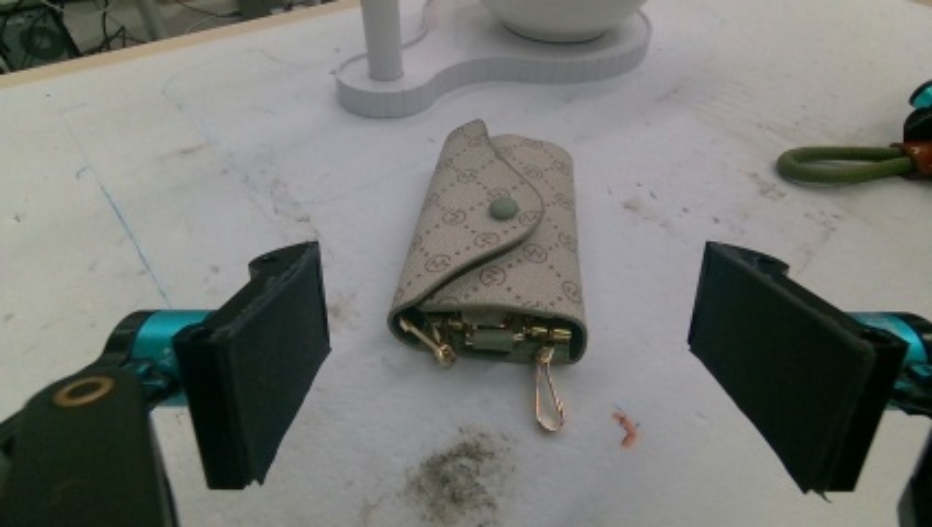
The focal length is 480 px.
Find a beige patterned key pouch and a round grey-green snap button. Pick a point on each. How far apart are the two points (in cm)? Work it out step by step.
Beige patterned key pouch: pixel (486, 304), depth ≈ 14.9 cm
Round grey-green snap button: pixel (502, 207), depth ≈ 17.0 cm
Difference in the image plane ≈ 3.3 cm
Depth difference = 17.0 - 14.9 = 2.1 cm
Straight-line distance = √(difference in the image plane² + depth difference²) = √(3.3² + 2.1²) = 3.9 cm
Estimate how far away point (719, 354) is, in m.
0.10
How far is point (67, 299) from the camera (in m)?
0.17
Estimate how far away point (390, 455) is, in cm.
14.0
